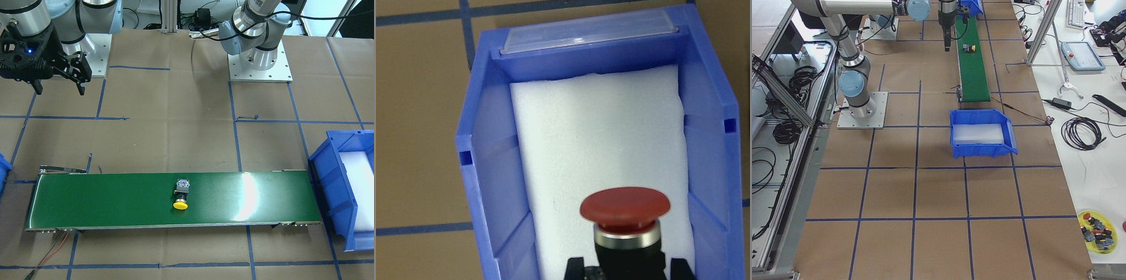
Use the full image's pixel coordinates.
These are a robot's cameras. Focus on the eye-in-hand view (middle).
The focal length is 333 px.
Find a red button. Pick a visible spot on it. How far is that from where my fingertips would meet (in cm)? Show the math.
Where the fingertips would meet: pixel (631, 276), depth ≈ 16.0 cm
Red button: pixel (626, 221), depth ≈ 15.3 cm
Ahead = object depth − fingertip depth = 15.3 − 16.0 = -0.7 cm
Right of the fingertips ≈ -0.3 cm
Down from the fingertips ≈ -2.8 cm
Total distance = √(ahead² + right² + down²) = √((-0.7)² + (-0.3)² + (-2.8)²) = 2.9 cm
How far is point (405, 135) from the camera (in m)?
0.37
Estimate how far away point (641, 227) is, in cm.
15.7
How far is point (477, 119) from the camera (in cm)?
25.7
